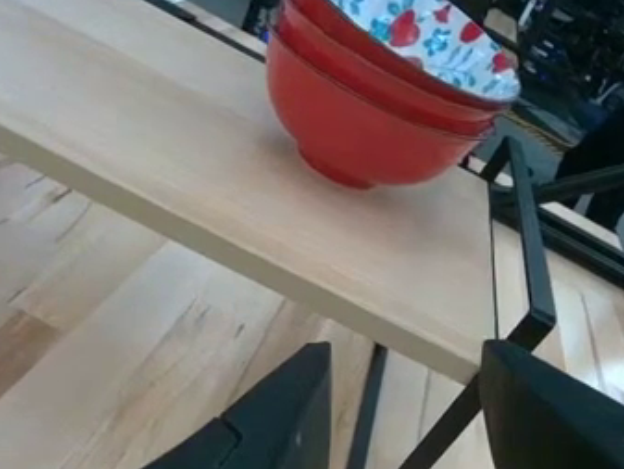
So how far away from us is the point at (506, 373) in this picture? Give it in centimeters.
9.0 cm.
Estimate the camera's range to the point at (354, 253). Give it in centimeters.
24.8 cm.
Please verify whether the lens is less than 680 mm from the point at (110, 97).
Yes.
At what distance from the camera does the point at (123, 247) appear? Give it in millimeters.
424 mm.
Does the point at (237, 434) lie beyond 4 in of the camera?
No.
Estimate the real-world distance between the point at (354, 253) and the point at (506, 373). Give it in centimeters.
16.0 cm.
